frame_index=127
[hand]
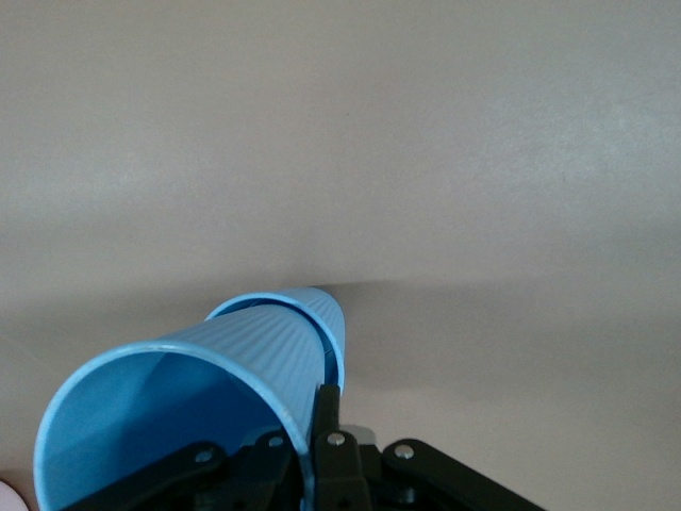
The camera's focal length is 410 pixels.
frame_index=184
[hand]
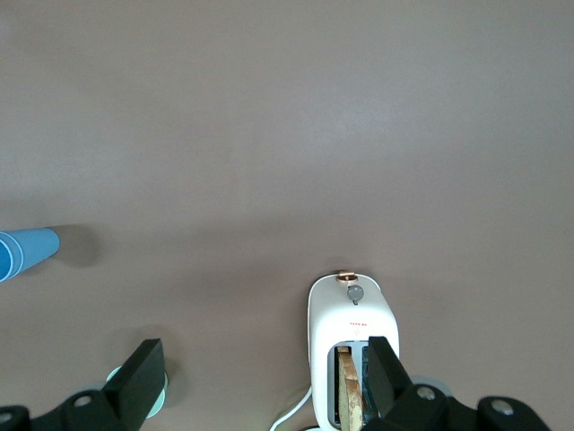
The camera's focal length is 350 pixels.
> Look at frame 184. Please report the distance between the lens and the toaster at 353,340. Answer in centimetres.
About 50.6 cm
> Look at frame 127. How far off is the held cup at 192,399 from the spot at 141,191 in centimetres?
About 20.4 cm
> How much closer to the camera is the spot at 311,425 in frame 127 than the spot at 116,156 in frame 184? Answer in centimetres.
51.8 cm
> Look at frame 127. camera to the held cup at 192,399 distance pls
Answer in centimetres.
About 18.0 cm
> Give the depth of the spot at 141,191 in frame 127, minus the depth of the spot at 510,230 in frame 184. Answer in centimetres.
-30.9 cm
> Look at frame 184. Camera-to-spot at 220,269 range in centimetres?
About 67.4 cm
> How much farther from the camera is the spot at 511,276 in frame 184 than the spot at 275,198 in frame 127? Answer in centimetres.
33.4 cm
